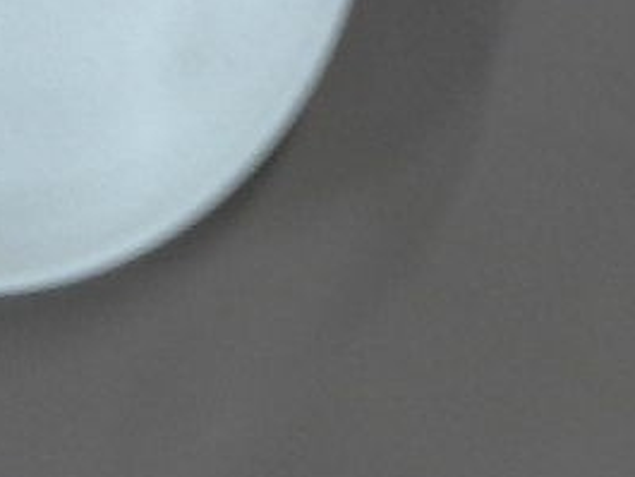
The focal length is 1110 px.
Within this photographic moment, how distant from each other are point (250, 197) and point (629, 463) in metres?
0.113

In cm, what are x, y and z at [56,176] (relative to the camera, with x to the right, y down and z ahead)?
(-6.4, -1.6, 28.9)

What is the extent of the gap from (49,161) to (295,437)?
9.2 centimetres

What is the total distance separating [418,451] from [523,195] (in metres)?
0.068

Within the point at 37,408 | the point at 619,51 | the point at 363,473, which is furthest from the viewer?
the point at 37,408

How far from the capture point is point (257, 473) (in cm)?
28.9

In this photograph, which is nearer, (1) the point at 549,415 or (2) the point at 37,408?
(1) the point at 549,415

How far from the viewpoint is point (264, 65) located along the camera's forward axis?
27.0 cm

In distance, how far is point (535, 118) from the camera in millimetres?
266

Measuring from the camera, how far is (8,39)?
29.4 cm

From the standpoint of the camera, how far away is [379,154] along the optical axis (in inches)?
10.87

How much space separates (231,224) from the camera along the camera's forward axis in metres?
0.287

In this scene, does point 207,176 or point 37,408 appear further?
point 37,408

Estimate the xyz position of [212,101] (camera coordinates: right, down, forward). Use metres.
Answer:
(-0.026, -0.034, 0.276)

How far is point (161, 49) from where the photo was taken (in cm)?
28.3

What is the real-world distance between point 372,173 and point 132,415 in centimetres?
8.6

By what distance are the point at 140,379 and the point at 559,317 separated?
107 mm

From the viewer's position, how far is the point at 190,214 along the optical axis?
0.264 meters

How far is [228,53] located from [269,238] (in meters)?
0.047

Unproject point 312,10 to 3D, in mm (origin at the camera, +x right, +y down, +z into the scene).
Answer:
(-1, -54, 265)

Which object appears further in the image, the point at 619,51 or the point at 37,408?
the point at 37,408

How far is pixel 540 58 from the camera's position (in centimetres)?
26.4

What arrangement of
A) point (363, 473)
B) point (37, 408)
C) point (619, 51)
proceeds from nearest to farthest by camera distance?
point (619, 51) < point (363, 473) < point (37, 408)
